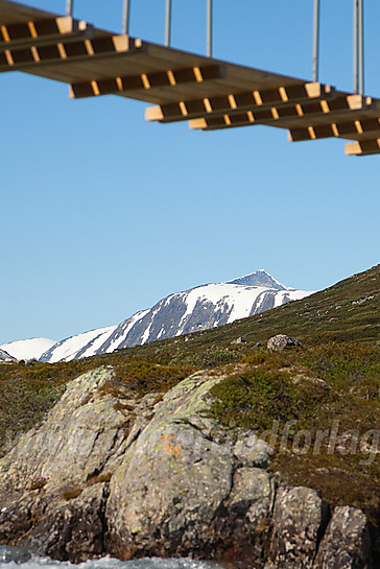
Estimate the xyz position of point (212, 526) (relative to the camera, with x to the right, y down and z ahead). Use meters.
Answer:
(0.70, 7.51, 22.18)

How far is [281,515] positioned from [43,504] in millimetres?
10357

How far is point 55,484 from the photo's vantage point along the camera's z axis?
28.2 meters

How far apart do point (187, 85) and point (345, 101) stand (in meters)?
4.34

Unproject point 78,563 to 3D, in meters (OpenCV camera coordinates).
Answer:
(-3.55, 8.91, 23.08)

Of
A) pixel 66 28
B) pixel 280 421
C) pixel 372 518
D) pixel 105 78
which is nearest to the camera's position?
pixel 66 28

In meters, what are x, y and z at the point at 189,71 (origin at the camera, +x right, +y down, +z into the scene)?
(0.00, -5.09, 17.49)

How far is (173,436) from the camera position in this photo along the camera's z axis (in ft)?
81.0

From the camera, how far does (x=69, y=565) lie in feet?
74.8

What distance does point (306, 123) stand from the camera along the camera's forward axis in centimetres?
2034

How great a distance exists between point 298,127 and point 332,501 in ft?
36.7

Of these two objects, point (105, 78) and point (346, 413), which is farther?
point (346, 413)

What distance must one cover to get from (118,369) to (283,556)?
633 inches

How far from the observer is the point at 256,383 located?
28.7 metres

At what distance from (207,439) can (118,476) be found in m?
3.29

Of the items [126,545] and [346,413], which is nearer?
[126,545]

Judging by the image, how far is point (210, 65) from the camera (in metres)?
17.0

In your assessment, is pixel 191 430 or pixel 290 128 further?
pixel 191 430

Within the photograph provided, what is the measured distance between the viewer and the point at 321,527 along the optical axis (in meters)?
20.7

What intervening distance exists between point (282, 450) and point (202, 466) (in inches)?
125

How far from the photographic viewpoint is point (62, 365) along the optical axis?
2382 inches

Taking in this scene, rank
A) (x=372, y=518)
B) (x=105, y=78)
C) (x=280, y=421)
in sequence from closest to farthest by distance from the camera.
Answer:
(x=105, y=78), (x=372, y=518), (x=280, y=421)

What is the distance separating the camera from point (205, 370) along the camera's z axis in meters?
30.8
